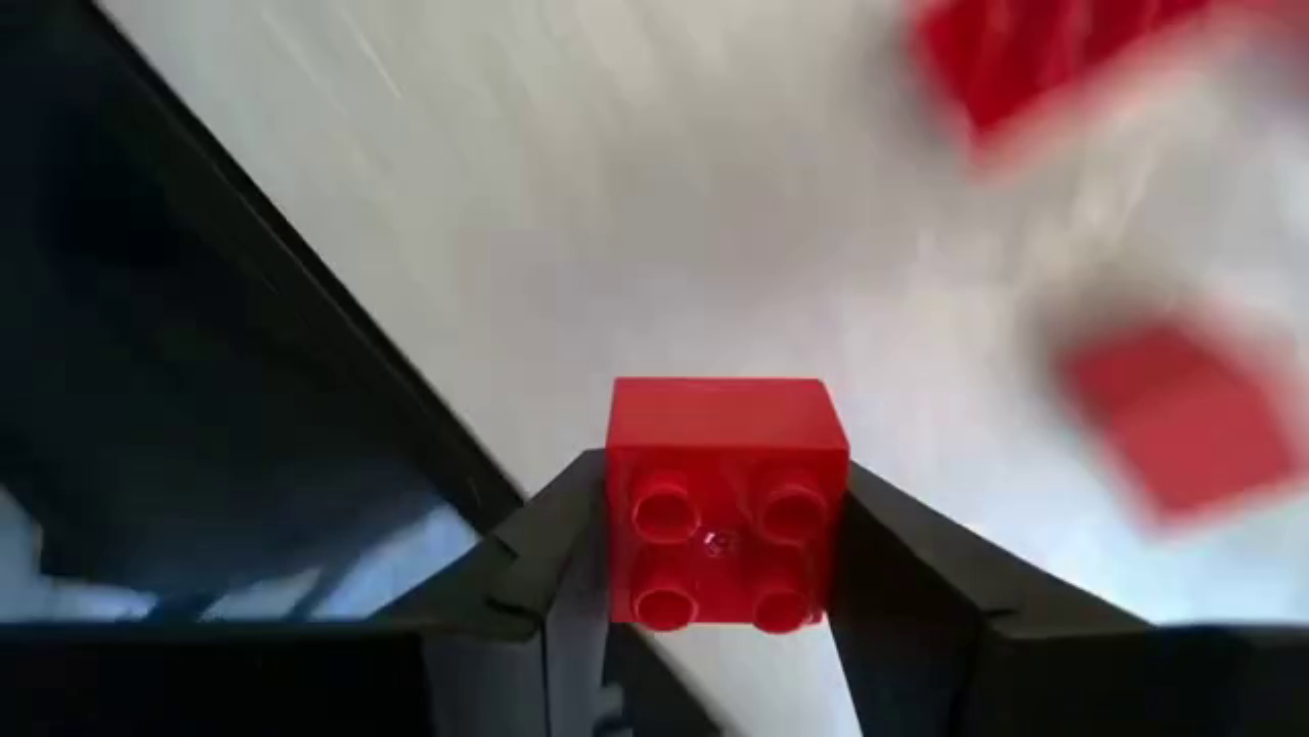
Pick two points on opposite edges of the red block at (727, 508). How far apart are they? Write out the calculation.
Real span ≈ 3.4 cm
Edge pixels: (727, 379), (727, 621)
Apparent span = 621 − 379 = 242 px
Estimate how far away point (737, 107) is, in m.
0.144
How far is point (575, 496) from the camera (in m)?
0.083
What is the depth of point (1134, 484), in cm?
13.3
